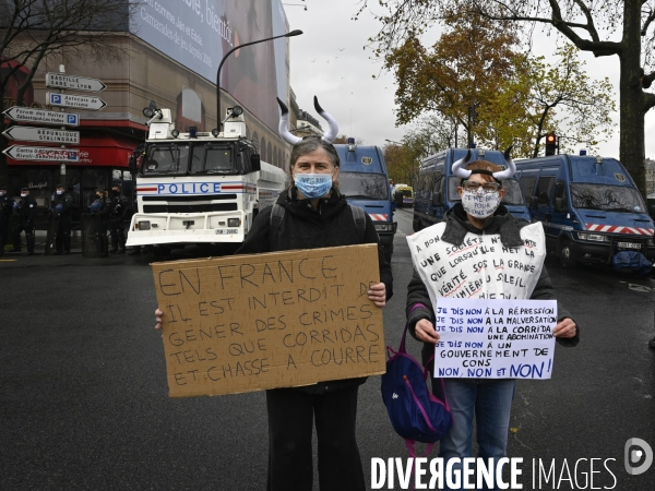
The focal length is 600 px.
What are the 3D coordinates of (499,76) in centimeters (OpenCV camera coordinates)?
(982, -963, 3444)

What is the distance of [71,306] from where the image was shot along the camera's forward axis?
8930 millimetres

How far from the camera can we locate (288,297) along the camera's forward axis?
2709mm

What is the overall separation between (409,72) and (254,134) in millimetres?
15723

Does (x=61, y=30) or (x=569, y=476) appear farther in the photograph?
(x=61, y=30)

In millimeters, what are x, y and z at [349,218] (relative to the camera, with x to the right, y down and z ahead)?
(104, -125, 2811)

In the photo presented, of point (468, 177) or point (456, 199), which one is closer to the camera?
point (468, 177)

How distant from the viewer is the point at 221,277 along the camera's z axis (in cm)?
267

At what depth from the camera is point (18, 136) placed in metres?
15.3

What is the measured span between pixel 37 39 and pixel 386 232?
18.0 meters

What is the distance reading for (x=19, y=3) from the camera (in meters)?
17.5

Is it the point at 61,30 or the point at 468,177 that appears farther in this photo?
the point at 61,30

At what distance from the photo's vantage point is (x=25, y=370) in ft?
18.6

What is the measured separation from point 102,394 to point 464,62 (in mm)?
33513

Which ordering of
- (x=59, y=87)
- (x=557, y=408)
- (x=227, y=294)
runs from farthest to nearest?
(x=59, y=87), (x=557, y=408), (x=227, y=294)

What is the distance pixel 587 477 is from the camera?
3551mm

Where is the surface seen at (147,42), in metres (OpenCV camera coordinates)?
(-7.74, -8.78, 26.00)

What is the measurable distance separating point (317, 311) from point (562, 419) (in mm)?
2685

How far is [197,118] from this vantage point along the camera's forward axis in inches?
1275

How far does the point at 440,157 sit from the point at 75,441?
16699mm

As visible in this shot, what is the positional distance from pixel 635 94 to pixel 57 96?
1606 cm

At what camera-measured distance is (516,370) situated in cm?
287

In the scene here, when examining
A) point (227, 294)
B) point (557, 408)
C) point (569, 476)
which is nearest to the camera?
point (227, 294)
